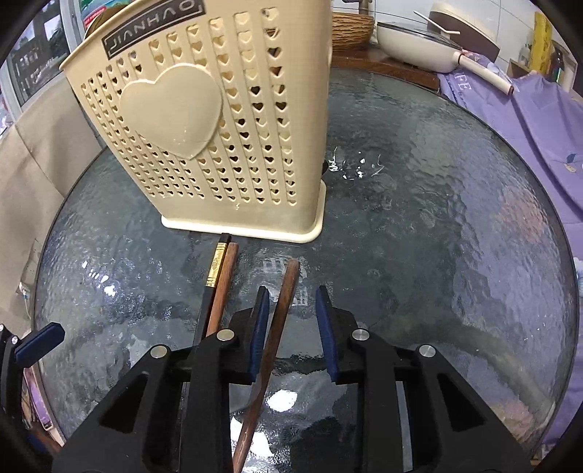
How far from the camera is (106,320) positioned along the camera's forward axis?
12.8cm

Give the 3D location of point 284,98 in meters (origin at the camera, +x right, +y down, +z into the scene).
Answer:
(-0.003, -0.050, 0.071)

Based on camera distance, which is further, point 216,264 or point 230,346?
point 216,264

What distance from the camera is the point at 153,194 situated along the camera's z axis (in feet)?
0.457

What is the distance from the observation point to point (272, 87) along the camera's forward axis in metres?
0.067

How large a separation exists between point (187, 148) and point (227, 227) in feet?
0.238

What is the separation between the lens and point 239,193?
0.124 meters

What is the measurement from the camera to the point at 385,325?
0.120m

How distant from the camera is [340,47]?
0.501 metres

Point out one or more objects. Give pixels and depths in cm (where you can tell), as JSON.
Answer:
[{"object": "wicker basket", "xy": [351, 28]}, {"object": "brown chopstick", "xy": [224, 287], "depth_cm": 13.6}, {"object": "cream perforated utensil holder", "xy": [218, 120], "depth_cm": 8.2}, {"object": "purple cloth", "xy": [528, 120]}, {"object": "cream pan", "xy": [411, 43]}, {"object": "round glass table", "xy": [437, 237]}]

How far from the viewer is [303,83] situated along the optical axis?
65 mm

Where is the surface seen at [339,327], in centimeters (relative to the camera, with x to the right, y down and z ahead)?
(1.9, 3.7, 8.3)

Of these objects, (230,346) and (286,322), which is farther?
(286,322)

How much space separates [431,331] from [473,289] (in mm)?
52

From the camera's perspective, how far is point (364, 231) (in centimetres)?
15.7

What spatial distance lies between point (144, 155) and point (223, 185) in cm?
5.3

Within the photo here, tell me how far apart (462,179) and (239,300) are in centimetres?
24.5

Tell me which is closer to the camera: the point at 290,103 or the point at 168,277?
the point at 290,103
